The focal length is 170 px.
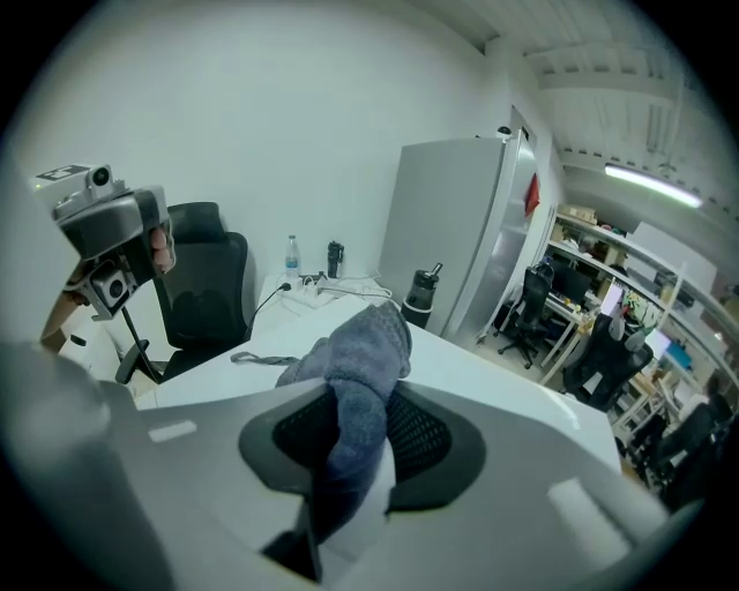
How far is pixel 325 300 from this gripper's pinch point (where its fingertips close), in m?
0.619

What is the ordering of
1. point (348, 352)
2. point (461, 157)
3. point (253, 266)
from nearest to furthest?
point (348, 352), point (461, 157), point (253, 266)

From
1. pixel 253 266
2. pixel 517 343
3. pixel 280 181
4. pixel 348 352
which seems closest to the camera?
pixel 348 352

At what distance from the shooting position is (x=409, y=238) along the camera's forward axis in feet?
2.507

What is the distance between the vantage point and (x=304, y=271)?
0.940m

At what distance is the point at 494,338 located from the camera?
1.951 meters

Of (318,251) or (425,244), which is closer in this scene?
(425,244)

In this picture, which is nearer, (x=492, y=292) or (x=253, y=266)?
(x=492, y=292)

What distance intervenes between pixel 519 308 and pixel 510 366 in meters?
0.663

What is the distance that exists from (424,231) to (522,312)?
176.4cm

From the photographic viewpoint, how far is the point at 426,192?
0.642 meters

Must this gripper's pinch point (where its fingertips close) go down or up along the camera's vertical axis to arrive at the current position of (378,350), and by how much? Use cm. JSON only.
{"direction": "up", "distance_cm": 2.3}

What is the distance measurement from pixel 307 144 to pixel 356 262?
0.668 meters

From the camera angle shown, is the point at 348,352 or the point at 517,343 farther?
the point at 517,343

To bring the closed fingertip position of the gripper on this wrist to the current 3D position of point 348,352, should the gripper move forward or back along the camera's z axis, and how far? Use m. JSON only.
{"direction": "back", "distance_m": 0.021}

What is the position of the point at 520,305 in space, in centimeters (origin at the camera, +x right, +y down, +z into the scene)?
(178.5, 13.6, 164.4)

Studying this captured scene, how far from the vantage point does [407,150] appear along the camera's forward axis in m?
0.675

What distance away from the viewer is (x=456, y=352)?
19.6 cm

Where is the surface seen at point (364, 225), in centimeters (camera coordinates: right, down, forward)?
(-1.7, -38.0, 93.2)

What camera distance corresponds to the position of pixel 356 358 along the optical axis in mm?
84

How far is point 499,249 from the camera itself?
19.82 inches

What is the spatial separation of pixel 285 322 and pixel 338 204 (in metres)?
0.627

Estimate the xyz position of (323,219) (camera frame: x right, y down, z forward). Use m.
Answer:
(-0.223, -0.379, 0.839)

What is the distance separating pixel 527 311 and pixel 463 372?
2.093m

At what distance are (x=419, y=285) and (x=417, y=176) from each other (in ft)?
1.756

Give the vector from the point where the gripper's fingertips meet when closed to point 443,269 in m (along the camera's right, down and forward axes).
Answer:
(0.303, -0.146, 0.530)

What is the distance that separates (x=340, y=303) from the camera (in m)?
0.263
